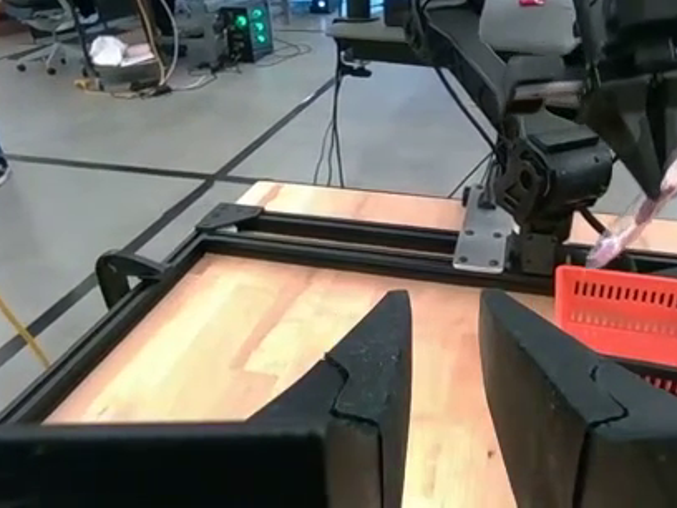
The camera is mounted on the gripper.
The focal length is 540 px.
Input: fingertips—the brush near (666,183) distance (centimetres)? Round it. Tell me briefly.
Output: Approximately 28 cm.
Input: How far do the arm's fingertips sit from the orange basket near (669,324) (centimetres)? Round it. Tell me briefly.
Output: About 42 cm.
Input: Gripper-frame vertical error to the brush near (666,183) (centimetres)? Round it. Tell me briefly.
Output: Move the gripper 4 cm down.
